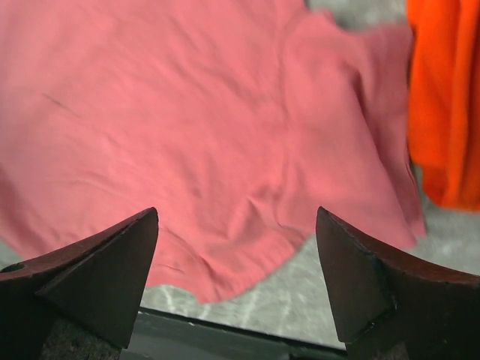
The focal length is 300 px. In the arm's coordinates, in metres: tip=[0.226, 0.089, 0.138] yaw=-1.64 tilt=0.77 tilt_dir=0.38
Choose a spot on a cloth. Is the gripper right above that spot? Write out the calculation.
Cloth: at (235, 116)
Spot straight below the gripper: (297, 173)
Gap right in the image ≈ -0.060 m
Gap up in the image ≈ 0.050 m
Image right, in the arm's axes = (cos(yaw), sin(yaw)) = (cos(-1.64), sin(-1.64)) = (-0.069, -0.998)
Image up, in the arm's axes = (-sin(yaw), cos(yaw)) = (0.998, -0.069)
Move = gap right * image right + gap up * image up = -0.060 * (-0.069, -0.998) + 0.050 * (0.998, -0.069) = (0.054, 0.056) m
Target = tip + move = (0.226, 0.089) + (0.054, 0.056) = (0.280, 0.145) m
Distance to move = sqrt(0.054^2 + 0.056^2) = 0.078 m
Lined up (within 0.02 m)? 0.078 >= 0.02, so no
